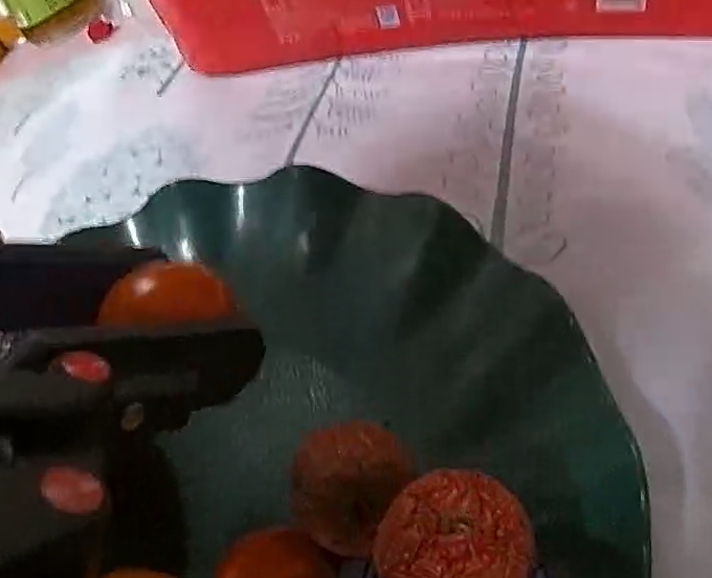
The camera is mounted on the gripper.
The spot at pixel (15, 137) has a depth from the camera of 353mm.
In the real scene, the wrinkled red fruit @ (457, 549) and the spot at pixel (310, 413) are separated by 78mm, point to point.
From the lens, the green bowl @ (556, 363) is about 146mm away.
